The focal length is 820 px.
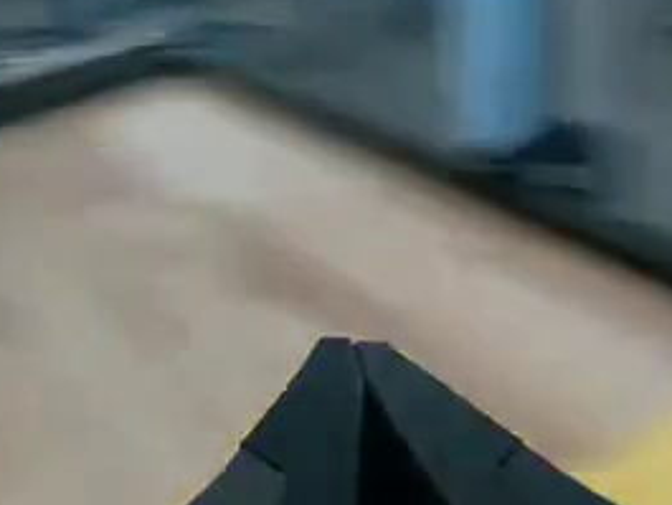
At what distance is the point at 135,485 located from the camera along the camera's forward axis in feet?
1.016

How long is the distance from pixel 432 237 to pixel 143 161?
241 millimetres

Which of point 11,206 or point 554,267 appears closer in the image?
point 554,267

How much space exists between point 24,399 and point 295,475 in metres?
0.326

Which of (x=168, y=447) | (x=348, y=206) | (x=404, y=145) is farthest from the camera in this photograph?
(x=404, y=145)

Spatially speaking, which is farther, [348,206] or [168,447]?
[348,206]

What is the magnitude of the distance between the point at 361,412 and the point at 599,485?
0.228 m

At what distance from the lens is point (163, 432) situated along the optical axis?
333 millimetres

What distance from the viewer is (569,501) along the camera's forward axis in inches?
2.62

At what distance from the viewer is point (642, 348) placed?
13.69 inches

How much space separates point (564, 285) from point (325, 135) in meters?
0.244

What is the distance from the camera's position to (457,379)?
34.3cm

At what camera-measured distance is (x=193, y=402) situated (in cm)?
34.7

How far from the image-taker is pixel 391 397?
87mm

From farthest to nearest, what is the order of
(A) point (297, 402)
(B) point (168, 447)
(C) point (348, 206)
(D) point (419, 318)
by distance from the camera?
(C) point (348, 206) > (D) point (419, 318) > (B) point (168, 447) > (A) point (297, 402)

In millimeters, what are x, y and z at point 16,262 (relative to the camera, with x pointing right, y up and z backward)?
(-188, -6, -473)

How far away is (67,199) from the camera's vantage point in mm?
540

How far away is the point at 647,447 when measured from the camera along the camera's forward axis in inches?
11.76

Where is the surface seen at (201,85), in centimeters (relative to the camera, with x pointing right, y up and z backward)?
(-11.9, 14.7, -71.9)

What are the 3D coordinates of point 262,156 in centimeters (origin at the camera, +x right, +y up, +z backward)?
(-5.1, 6.7, -56.7)

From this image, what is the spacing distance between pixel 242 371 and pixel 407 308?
8.4 centimetres

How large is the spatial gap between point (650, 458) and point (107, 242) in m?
0.318

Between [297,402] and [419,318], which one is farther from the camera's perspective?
[419,318]
